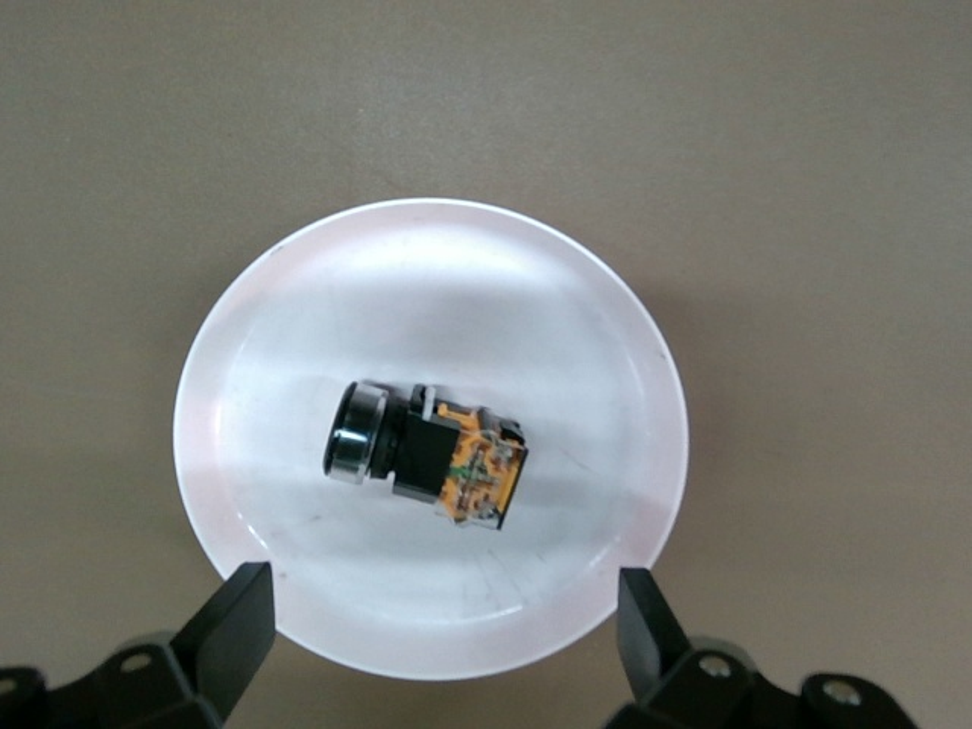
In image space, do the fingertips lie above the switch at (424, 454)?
No.
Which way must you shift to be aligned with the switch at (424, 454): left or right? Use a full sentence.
Aligning the TCP with the switch at (424, 454) requires a shift to the left.
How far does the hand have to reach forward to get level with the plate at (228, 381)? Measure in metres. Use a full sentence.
The forward distance from the fingertips along the gripper's pointing direction to the plate at (228, 381) is 0.058m.
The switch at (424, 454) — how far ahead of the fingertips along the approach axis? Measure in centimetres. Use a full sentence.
The approach-axis offset between the TCP and the switch at (424, 454) is 4.1cm.
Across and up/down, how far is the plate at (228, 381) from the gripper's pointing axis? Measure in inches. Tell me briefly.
Shift 3.3in left and 1.9in up.
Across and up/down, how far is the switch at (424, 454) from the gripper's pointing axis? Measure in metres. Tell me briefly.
Go 0.011m left and 0.025m up.
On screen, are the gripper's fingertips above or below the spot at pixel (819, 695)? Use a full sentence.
In the photo, the gripper's fingertips are above the spot at pixel (819, 695).
